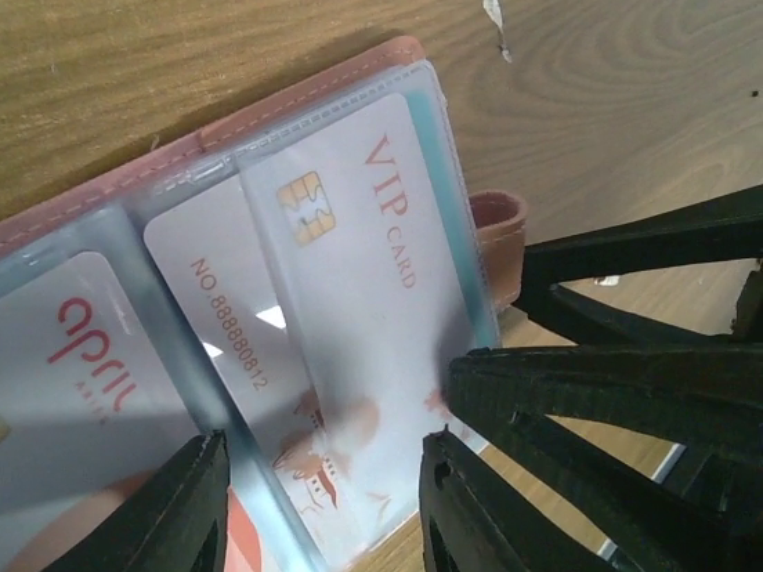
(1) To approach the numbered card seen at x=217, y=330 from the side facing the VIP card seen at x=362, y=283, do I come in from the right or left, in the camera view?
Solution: right
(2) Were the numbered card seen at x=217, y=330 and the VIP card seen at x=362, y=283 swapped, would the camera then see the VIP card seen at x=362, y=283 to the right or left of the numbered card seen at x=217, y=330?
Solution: left
